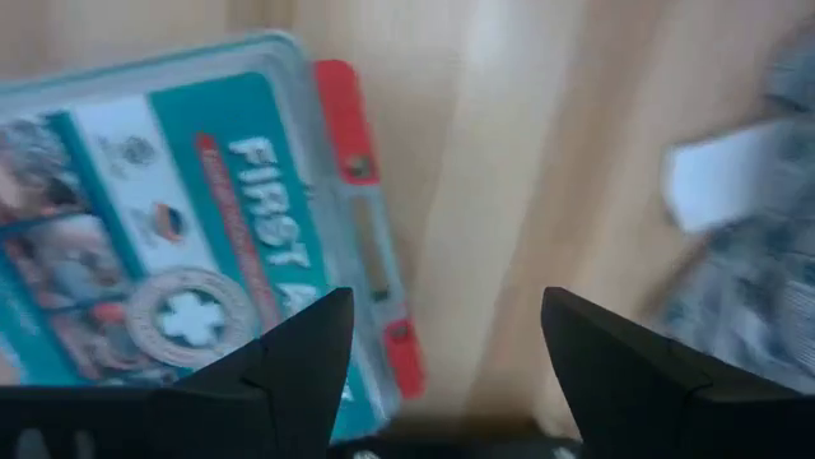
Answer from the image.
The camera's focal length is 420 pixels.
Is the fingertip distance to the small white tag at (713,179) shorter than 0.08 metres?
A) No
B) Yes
A) No
